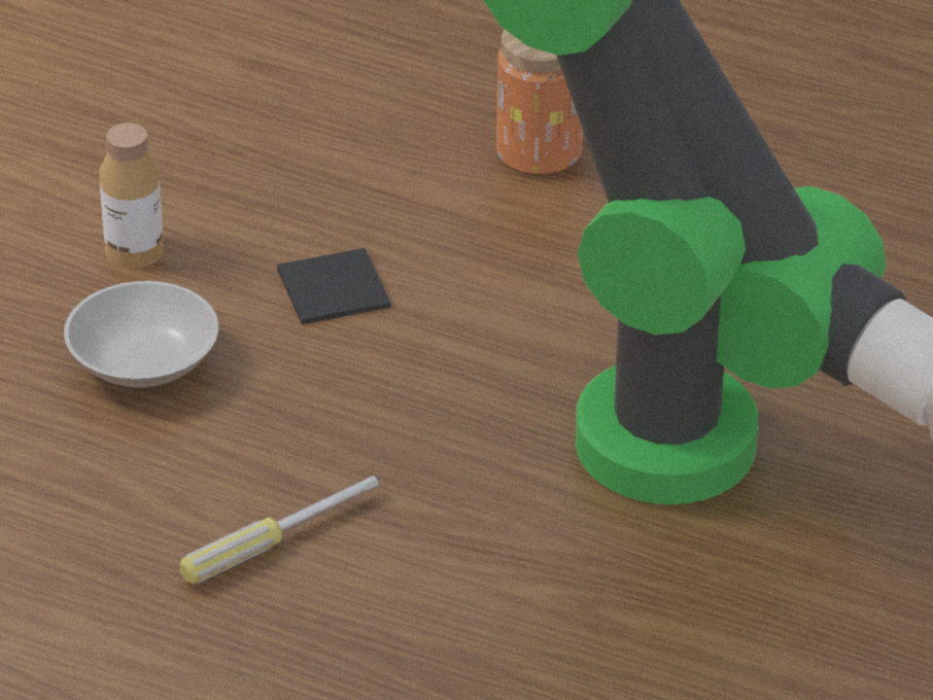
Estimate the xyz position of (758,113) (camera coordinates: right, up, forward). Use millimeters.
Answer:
(231, 187, 2848)

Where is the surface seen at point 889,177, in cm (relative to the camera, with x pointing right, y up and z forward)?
(32.8, 13.3, 278.4)

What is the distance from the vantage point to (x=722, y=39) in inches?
115.23

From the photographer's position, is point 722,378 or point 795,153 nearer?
point 722,378

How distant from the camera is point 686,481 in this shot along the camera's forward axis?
2.474 m

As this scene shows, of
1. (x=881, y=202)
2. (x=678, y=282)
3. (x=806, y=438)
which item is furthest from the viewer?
(x=881, y=202)

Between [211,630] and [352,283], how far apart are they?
37.4 cm

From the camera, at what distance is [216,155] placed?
2801mm

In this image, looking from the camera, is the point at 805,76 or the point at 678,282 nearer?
the point at 678,282

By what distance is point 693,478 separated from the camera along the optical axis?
247.4 cm

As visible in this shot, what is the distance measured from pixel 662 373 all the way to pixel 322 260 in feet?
1.161

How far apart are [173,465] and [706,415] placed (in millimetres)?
374

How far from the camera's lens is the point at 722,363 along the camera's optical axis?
2458 mm

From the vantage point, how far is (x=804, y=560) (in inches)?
96.40

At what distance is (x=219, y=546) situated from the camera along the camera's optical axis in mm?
2427

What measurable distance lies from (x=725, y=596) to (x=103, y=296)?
524mm

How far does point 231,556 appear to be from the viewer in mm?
2428
